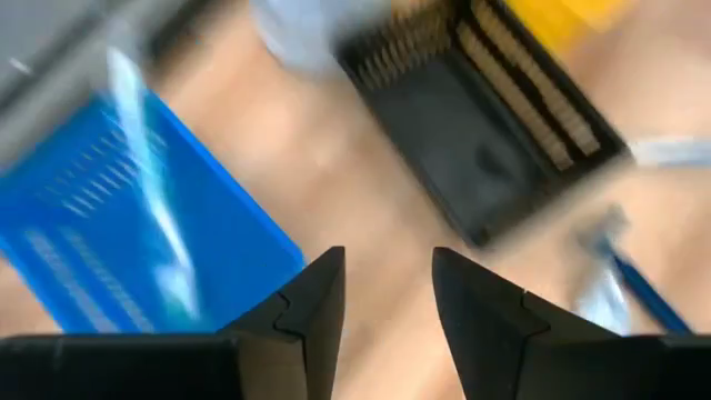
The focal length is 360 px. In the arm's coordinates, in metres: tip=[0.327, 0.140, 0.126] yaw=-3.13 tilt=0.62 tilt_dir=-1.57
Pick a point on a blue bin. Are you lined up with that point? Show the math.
Blue bin: at (134, 222)
Where the gripper would land if it went straight down: (373, 286)
Offset right in the image ~ -0.159 m
Offset up in the image ~ 0.041 m
Image right, in the arm's axes = (cos(yaw), sin(yaw)) = (cos(-3.13), sin(-3.13)) = (-1.000, -0.012)
Image up, in the arm's axes = (-sin(yaw), cos(yaw)) = (0.012, -1.000)
Move = offset right * image right + offset up * image up = -0.159 * (-1.000, -0.012) + 0.041 * (0.012, -1.000) = (0.159, -0.039) m
New position = tip + move = (0.327, 0.140) + (0.159, -0.039) = (0.486, 0.101) m
Distance to move = sqrt(0.159**2 + (-0.039)**2) = 0.164 m
Lined up (within 0.02 m)? 0.164 >= 0.02, so no
